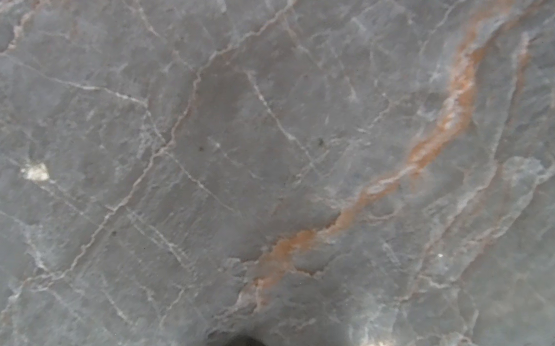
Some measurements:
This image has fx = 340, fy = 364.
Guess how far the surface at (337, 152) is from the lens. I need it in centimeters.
9.7cm.

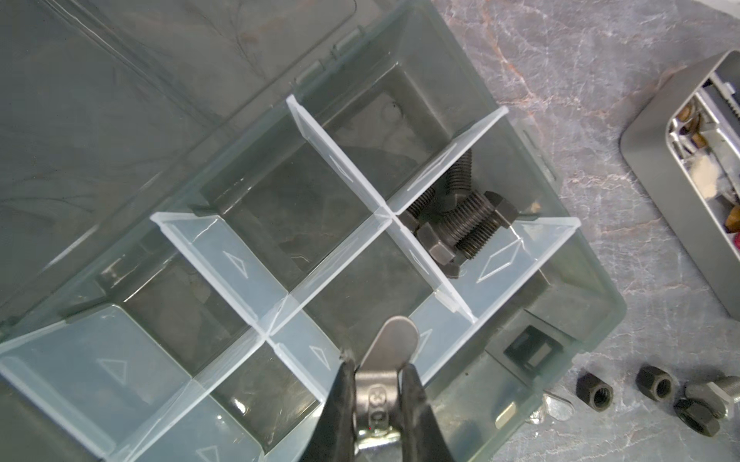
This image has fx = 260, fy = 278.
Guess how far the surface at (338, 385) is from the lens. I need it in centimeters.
7.9cm.

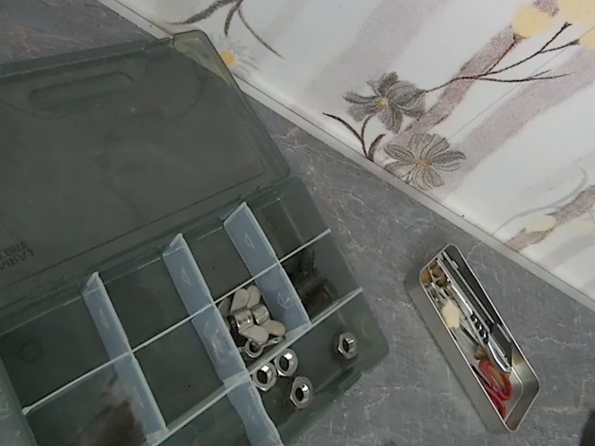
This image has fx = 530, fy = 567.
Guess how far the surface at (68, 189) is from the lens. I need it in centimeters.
50.5cm.

